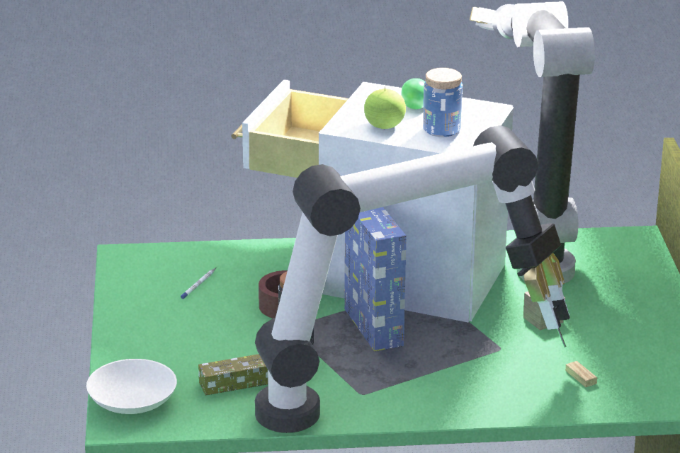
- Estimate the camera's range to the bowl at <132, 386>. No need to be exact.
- 3.4 m
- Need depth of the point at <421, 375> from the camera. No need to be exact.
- 3.4 m
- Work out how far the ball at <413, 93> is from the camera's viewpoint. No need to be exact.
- 3.6 m
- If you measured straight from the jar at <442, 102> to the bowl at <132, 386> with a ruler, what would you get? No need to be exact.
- 0.7 m
